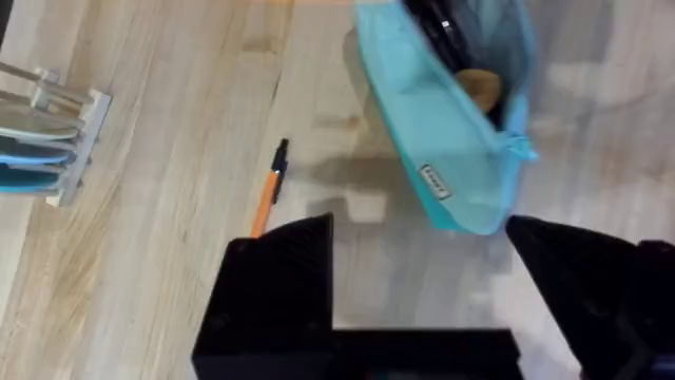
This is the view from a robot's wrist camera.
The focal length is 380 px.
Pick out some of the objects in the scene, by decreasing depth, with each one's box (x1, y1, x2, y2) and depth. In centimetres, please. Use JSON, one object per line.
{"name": "white dish rack", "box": [0, 62, 112, 207], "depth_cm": 39.1}
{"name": "orange pen", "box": [250, 138, 289, 238], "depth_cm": 37.1}
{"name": "blue plate", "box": [0, 165, 58, 193], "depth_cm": 34.4}
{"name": "blue plate", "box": [0, 136, 70, 165], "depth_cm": 33.0}
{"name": "beige plate", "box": [0, 108, 78, 140], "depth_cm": 32.3}
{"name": "turquoise pencil case", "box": [354, 0, 537, 234], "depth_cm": 29.5}

